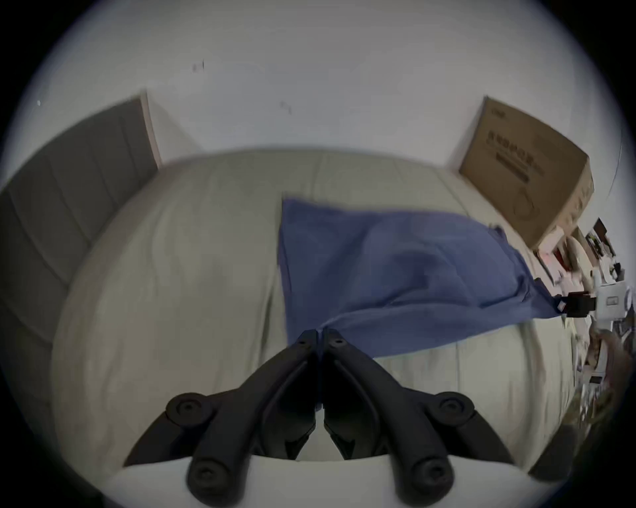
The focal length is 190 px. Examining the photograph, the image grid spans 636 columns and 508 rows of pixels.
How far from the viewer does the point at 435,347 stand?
0.202 meters

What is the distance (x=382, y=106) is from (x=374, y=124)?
0.280 ft

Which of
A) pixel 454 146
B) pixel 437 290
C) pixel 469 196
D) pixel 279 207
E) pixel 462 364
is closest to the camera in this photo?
pixel 462 364

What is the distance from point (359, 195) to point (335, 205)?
0.080 meters

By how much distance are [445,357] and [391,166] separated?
629 mm

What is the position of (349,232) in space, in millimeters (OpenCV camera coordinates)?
(55, -38, 325)

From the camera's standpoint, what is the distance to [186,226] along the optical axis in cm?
31.1

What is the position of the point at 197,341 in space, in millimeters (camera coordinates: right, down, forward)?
(-145, 105, 181)

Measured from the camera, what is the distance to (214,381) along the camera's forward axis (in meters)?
0.155

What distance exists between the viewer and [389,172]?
1.825ft

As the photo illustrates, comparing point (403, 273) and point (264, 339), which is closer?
point (264, 339)

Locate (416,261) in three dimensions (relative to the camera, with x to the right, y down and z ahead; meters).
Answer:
(0.162, 0.011, 0.285)

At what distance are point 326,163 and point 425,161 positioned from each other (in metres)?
0.573

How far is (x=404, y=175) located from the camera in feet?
1.852

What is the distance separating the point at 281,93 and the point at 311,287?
2.292 feet

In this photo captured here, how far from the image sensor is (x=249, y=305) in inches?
8.80

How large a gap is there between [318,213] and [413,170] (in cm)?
51.2

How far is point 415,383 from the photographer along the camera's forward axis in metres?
0.169

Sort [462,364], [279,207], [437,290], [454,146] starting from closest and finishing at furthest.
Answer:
[462,364]
[437,290]
[279,207]
[454,146]

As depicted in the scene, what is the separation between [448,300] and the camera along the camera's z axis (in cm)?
24.2

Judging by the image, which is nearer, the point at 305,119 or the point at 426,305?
the point at 426,305

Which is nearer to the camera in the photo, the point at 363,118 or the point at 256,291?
the point at 256,291

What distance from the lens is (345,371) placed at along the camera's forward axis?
70 mm
